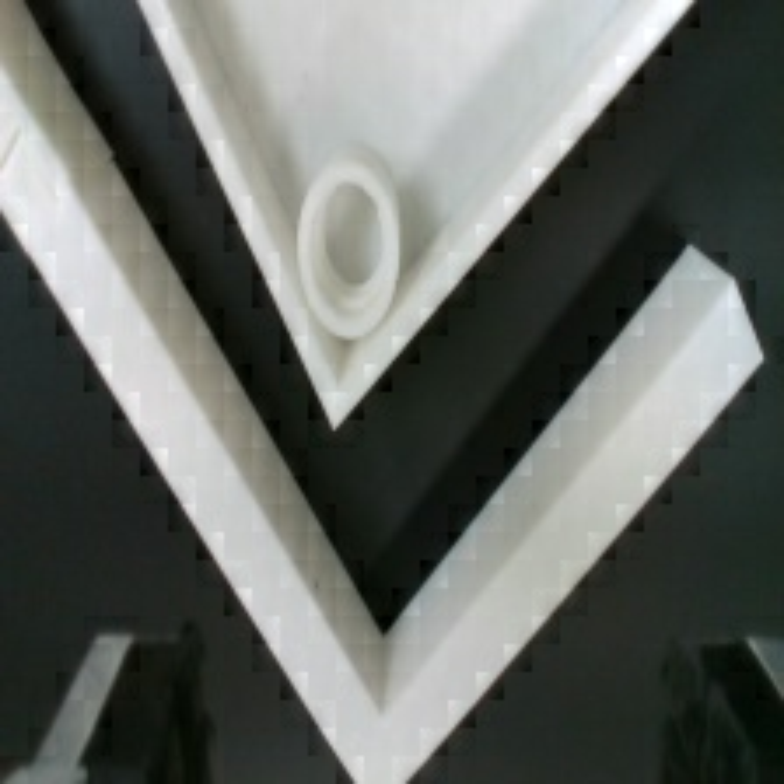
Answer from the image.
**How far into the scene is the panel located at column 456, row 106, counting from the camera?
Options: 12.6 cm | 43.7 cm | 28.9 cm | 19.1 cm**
19.1 cm

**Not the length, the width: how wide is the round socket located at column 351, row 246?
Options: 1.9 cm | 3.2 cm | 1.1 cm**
3.2 cm

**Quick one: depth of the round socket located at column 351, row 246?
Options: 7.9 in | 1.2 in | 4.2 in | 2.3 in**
7.9 in

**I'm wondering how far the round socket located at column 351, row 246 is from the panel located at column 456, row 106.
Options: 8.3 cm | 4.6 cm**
4.6 cm

